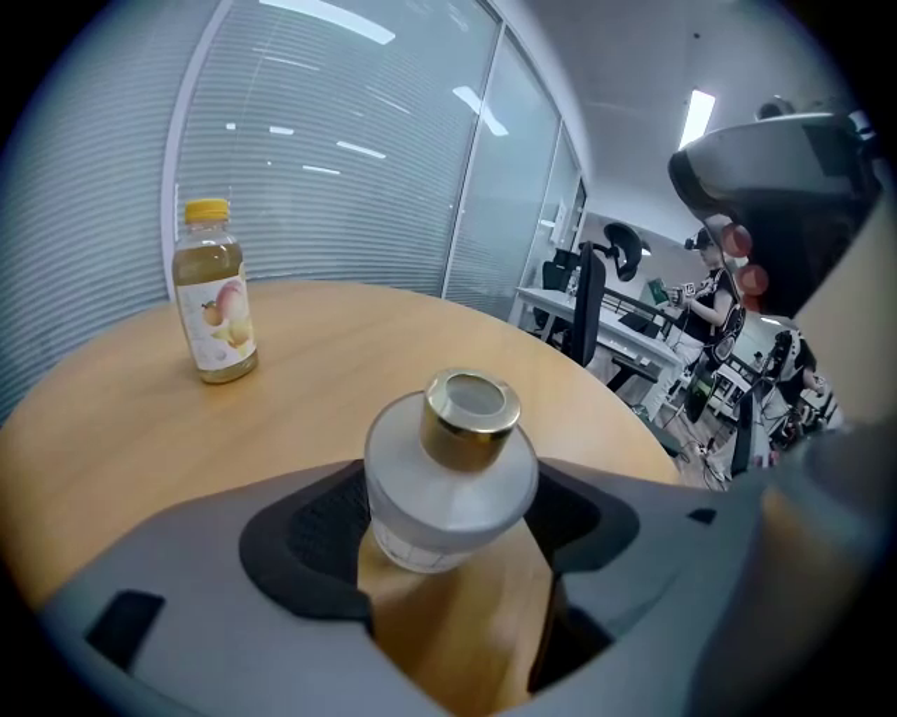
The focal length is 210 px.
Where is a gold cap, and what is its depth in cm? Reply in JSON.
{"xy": [471, 412], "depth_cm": 5.5}
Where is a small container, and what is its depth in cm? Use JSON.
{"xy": [450, 460], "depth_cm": 5.6}
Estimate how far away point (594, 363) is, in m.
2.520
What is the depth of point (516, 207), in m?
1.280
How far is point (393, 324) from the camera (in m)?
0.366
